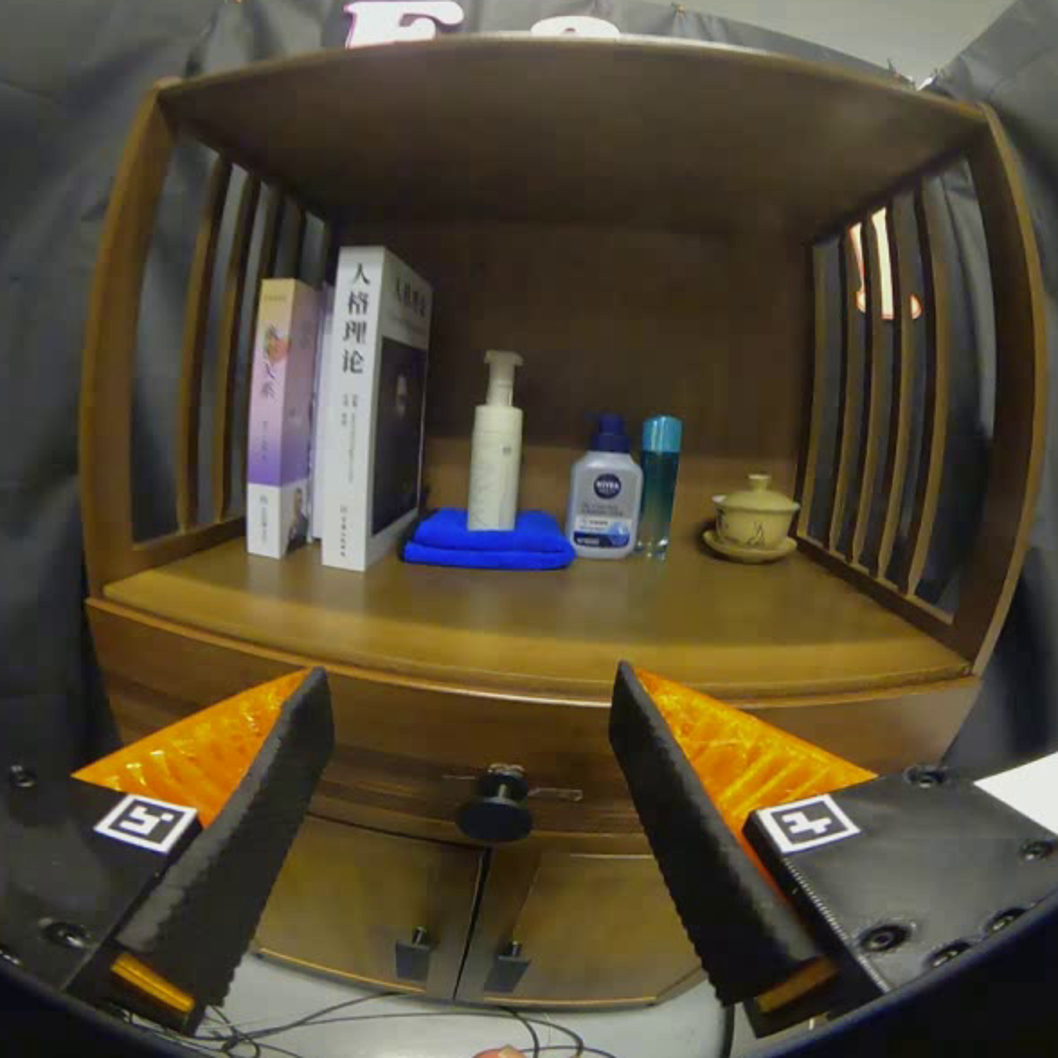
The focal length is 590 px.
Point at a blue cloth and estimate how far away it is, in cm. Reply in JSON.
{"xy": [448, 544], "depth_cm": 45.0}
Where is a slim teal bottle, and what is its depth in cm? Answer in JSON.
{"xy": [657, 441], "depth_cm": 49.1}
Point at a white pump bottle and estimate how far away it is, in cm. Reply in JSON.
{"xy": [497, 427], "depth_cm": 50.3}
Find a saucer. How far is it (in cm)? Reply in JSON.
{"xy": [729, 549], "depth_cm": 47.4}
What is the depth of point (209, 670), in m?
0.285
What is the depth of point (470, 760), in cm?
26.7
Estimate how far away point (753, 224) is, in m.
0.505
